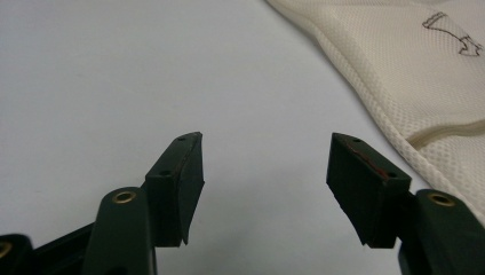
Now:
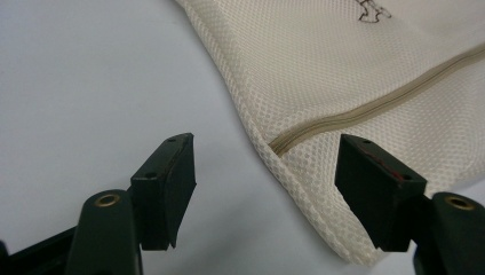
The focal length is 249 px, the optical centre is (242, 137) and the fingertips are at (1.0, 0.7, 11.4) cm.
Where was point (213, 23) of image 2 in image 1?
[343, 45]
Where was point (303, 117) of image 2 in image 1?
[433, 121]
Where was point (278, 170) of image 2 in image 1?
[418, 160]
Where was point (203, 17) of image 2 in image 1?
[332, 40]
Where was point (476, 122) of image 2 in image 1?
out of view
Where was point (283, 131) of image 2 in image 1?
[419, 130]
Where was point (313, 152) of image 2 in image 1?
[452, 149]
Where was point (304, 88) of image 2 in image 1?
[428, 101]
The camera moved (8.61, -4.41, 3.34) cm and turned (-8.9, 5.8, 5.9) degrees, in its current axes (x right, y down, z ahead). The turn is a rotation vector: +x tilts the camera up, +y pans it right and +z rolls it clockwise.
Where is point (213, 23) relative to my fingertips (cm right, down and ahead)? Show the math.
Match in image 1: (343, 45)
Lens distortion: small
Without the rotation = (343, 45) rotated by (8.9, -5.8, -5.9) degrees = (309, -7)
Parallax in x = 309 - 213 = 96 px
Pixels from centre = 309 - 242 = 67 px
Depth = (focal length × move right - pixels from centre × move ahead) / parallax = (249 × 8.61 - 67 × 3.34) / 96 = (2143.89 - 223.78) / 96 = 1920.11 / 96 = 20.0 cm
Right of the camera = (x - centre x) × depth / focal length = (213 - 242) × 20.0 / 249 = -2.3 cm
Down from the camera = (y - centre y) × depth / focal length = (23 - 137) × 20.0 / 249 = -9.2 cm
Offset = (right, down, depth) - fingertips = (-2.3, -9.2, 20.0) - (1.0, 0.7, 11.4) = (-3.3, -9.9, 8.6) cm
Between the fingers? no
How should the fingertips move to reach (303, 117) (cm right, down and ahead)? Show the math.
Match in image 1: (433, 121)
Lens distortion: small
Without the rotation = (433, 121) rotated by (8.9, -5.8, -5.9) degrees = (396, 66)
Parallax in x = 396 - 303 = 93 px
Pixels from centre = 396 - 242 = 154 px
Depth = (focal length × move right - pixels from centre × move ahead) / parallax = (249 × 8.61 - 154 × 3.34) / 93 = (2143.89 - 514.36) / 93 = 1629.53 / 93 = 17.5 cm
Right of the camera = (x - centre x) × depth / focal length = (303 - 242) × 17.5 / 249 = 4.3 cm
Down from the camera = (y - centre y) × depth / focal length = (117 - 137) × 17.5 / 249 = -1.4 cm
Offset = (right, down, depth) - fingertips = (4.3, -1.4, 17.5) - (1.0, 0.7, 11.4) = (3.3, -2.1, 6.1) cm
Between the fingers? no
